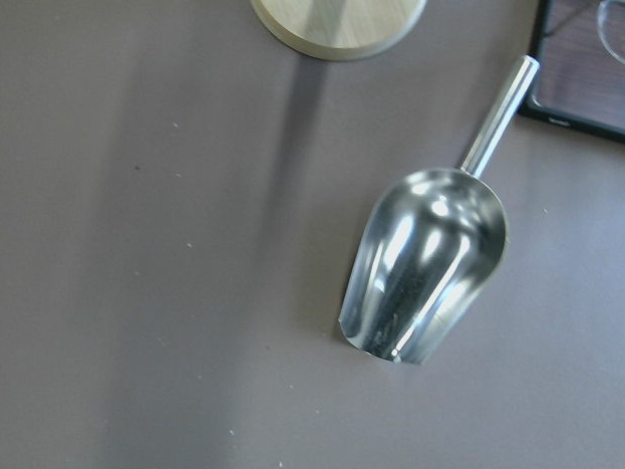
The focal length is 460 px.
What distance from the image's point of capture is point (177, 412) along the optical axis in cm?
33.5

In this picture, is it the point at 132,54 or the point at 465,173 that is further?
the point at 132,54

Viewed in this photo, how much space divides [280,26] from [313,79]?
0.155ft

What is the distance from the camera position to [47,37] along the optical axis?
354mm

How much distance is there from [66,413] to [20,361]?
1.95 inches

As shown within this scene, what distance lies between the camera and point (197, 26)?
36.4 centimetres

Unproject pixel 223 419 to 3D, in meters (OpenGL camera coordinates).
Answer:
(-0.065, -0.134, -0.337)

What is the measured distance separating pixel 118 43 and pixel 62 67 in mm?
46

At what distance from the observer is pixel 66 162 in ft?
1.14

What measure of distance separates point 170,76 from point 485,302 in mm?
300

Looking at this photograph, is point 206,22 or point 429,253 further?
point 206,22

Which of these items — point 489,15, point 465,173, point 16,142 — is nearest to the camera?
point 465,173

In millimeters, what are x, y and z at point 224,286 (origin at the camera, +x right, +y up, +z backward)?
(-66, -39, -346)

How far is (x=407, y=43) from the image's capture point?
1.236 ft

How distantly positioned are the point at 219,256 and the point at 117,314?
0.274ft

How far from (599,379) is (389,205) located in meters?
0.22

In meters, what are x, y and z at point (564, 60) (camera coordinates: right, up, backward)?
(0.209, 0.144, -0.382)

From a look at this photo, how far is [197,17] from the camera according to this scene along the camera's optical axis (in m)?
0.36

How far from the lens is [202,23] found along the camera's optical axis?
0.36m

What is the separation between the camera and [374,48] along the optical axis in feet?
1.21

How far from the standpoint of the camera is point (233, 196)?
1.159 ft

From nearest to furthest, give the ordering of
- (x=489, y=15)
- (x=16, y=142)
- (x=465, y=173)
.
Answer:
(x=465, y=173) < (x=16, y=142) < (x=489, y=15)

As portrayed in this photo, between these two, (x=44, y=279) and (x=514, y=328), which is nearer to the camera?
(x=44, y=279)
